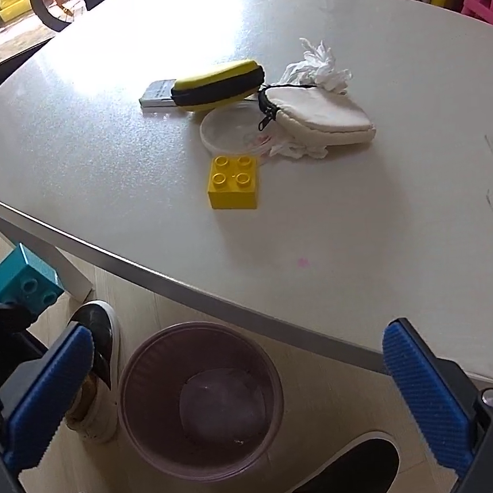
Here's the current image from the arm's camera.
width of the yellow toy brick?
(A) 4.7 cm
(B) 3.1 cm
(B)
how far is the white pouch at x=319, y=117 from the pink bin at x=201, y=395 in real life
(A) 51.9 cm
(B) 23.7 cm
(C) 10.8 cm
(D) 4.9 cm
(A)
